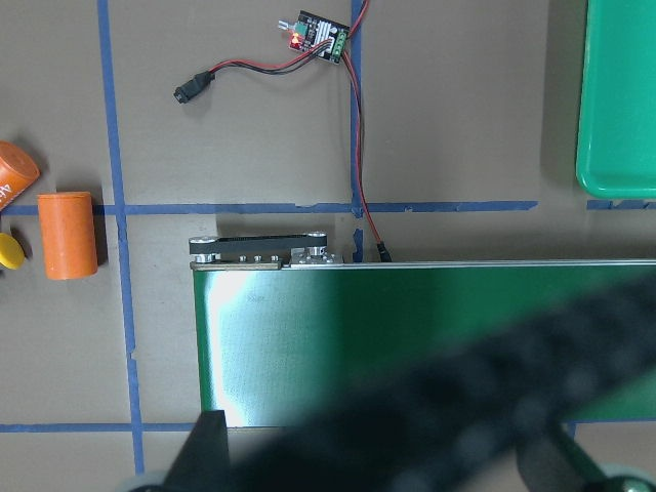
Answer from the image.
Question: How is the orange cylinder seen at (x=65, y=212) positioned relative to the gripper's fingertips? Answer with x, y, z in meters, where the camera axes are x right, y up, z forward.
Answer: [-0.262, 0.091, 0.285]

